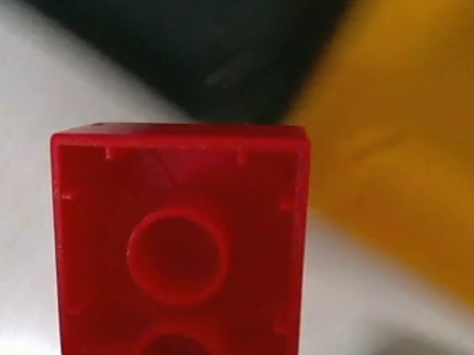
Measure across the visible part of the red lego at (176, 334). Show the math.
True size ~ 3.0 cm
Endpoints: (61, 334), (298, 334)
Apparent size = 298 - 61 = 237 px
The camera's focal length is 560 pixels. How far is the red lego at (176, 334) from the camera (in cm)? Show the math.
Distance from the camera = focal length * true size / apparent size = 560 * 3.0 / 237 = 7.1 cm
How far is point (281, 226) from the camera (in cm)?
6.7
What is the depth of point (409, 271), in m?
0.112
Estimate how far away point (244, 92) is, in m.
0.104
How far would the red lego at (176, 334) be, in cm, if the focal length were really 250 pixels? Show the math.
Distance from the camera = focal length * true size / apparent size = 250 * 3.0 / 237 = 3.2 cm
